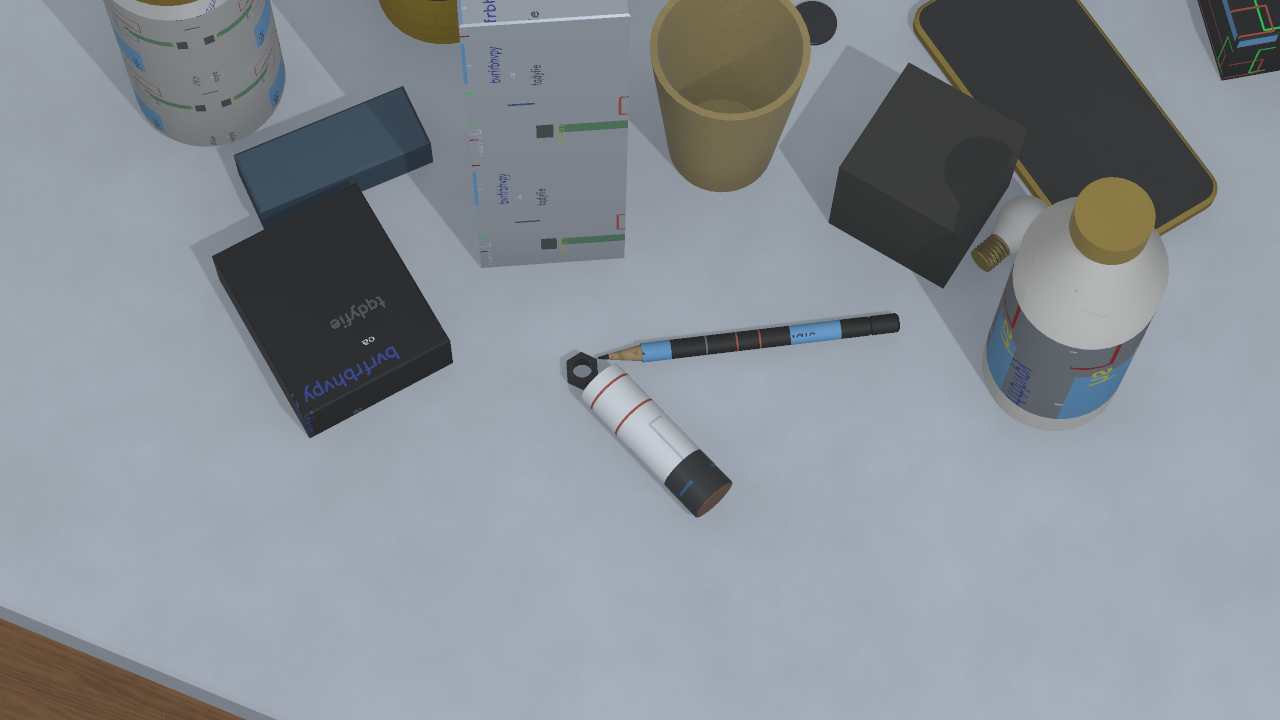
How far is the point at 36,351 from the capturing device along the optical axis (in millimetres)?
1194

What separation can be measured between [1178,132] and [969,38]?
9.9 cm

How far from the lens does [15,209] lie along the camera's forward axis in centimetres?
121.7

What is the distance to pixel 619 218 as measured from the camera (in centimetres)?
117.3

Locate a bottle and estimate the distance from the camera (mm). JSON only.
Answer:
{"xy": [1076, 306], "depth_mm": 1078}

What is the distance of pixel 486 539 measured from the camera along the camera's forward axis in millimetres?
1167

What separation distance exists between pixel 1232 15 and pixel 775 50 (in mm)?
200

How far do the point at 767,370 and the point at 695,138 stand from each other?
10.4 centimetres

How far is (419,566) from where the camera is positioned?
1163 millimetres

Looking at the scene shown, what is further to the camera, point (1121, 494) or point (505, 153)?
point (1121, 494)

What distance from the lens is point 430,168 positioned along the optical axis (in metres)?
1.227

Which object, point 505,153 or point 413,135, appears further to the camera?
point 413,135

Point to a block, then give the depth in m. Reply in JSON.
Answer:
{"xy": [334, 156], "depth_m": 1.204}

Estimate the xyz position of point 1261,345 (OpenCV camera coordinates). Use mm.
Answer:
(263, -6, 1203)

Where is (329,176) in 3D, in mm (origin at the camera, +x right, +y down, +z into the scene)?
(-131, -77, 1201)

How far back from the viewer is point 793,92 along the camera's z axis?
1.141m

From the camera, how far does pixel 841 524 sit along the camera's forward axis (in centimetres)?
117.2

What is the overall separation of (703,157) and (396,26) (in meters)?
0.161
